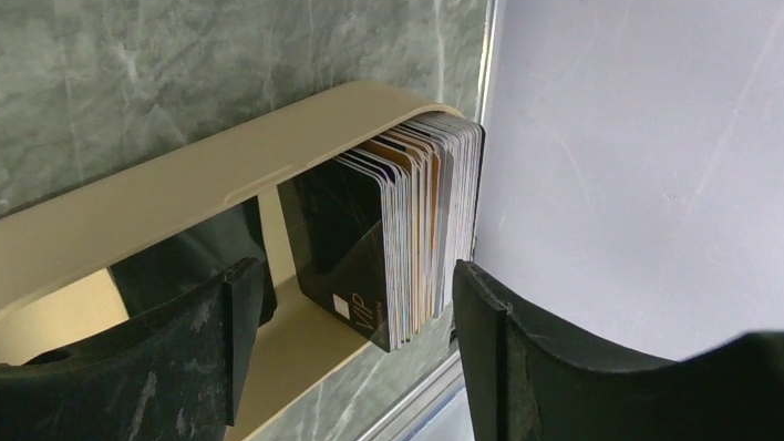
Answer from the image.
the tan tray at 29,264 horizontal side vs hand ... left
